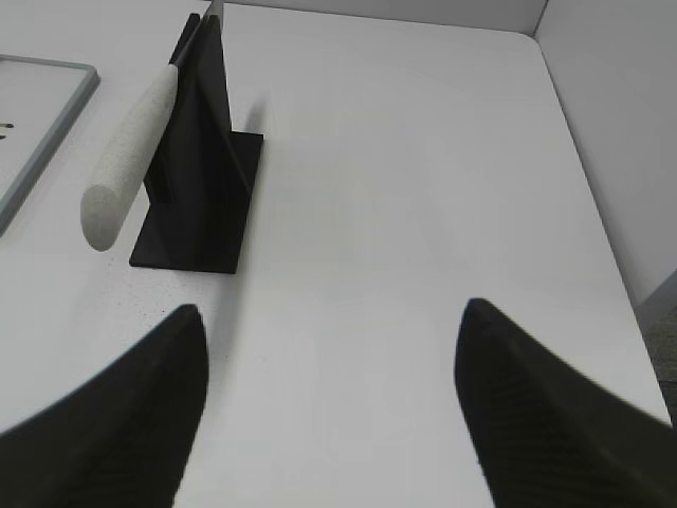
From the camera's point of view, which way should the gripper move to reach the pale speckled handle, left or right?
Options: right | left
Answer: left
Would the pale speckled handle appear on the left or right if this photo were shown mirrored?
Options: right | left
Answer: right
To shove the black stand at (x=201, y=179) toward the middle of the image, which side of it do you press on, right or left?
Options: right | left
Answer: left
